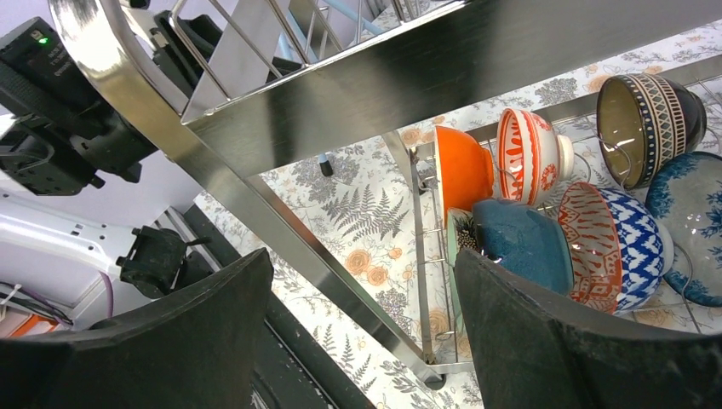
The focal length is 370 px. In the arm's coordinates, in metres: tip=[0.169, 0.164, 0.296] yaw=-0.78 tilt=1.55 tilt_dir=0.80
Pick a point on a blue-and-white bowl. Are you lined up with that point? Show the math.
Blue-and-white bowl: pixel (685, 187)
Spot straight below the gripper: (496, 395)
Gap right in the image ≈ 0.201 m
Gap up in the image ≈ 0.125 m
Image right, in the arm's axes = (cos(yaw), sin(yaw)) = (cos(-0.78), sin(-0.78)) = (0.711, -0.703)
Image up, in the arm's axes = (-sin(yaw), cos(yaw)) = (0.703, 0.711)
Move = gap right * image right + gap up * image up = 0.201 * (0.711, -0.703) + 0.125 * (0.703, 0.711) = (0.231, -0.052) m
New position = tip + move = (0.169, 0.164) + (0.231, -0.052) = (0.400, 0.112) m
Length of the move = sqrt(0.231^2 + (-0.052)^2) = 0.237 m
Lined up (within 0.02 m)? 0.237 >= 0.02, so no
